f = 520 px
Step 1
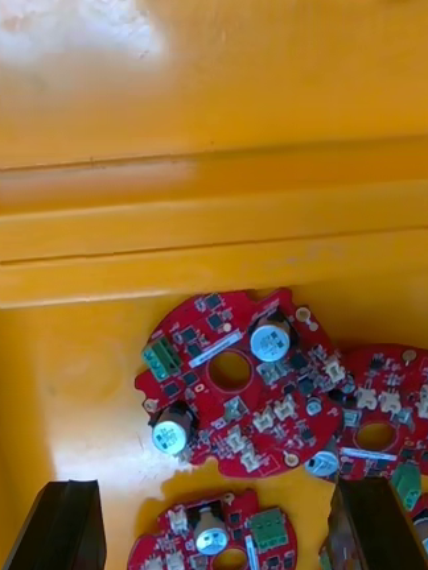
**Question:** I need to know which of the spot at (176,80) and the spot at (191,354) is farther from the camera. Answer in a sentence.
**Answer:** I think the spot at (191,354).

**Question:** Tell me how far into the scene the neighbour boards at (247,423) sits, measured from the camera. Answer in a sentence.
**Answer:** It's about 239 mm away.

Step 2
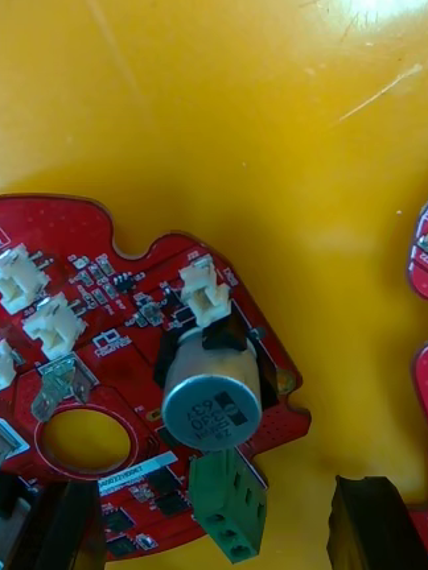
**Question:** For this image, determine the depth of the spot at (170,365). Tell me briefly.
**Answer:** Looks like 88 mm.

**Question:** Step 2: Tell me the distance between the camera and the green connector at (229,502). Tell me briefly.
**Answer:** About 100 mm.

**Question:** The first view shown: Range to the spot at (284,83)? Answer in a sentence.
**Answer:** It's roughly 201 mm from the lens.

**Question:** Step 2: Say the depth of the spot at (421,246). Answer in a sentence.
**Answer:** That's 81 mm.

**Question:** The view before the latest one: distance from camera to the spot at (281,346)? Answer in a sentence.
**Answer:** The spot at (281,346) sits about 211 mm away.

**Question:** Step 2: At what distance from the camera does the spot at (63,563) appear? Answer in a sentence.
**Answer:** It's roughly 83 mm from the lens.

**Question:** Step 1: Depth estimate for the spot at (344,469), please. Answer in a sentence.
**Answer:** Its depth is about 265 mm.

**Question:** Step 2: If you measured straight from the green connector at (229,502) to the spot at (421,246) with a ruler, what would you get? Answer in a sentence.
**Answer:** The distance is about 59 mm.

